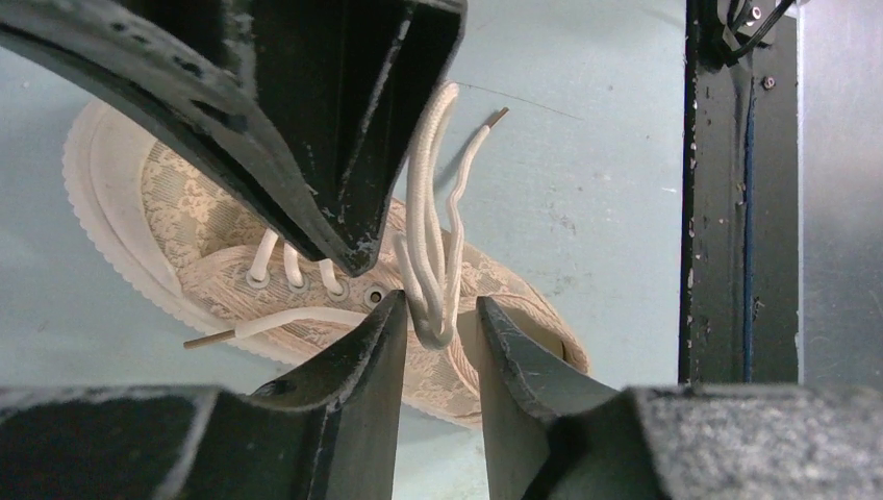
### Sweeping the shoe seen at <185, 244> away from the thin dark scratch seen at <470, 85> means moving it which way in the image, left or right?
Left

### Of the thin dark scratch seen at <470, 85> or the shoe seen at <185, 244>, which one would someone be wrong to call the one on the right in this photo?
The shoe

### With fake shallow focus locked on the nearest part of the scene, which of the shoe seen at <185, 244> or the thin dark scratch seen at <470, 85> would look crisper?
The shoe

